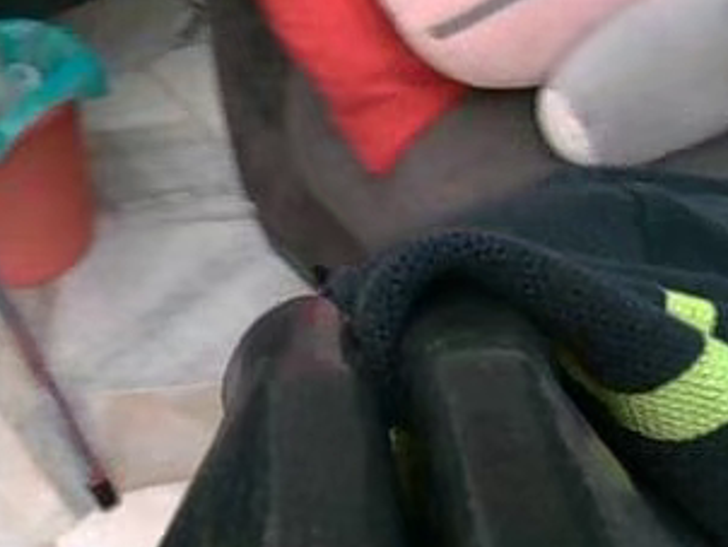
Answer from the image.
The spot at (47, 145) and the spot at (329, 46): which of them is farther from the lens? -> spot at (47, 145)
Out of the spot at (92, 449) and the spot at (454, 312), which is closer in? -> spot at (454, 312)
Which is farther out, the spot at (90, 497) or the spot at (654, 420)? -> spot at (90, 497)
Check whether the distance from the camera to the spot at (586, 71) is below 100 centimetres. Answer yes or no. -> yes
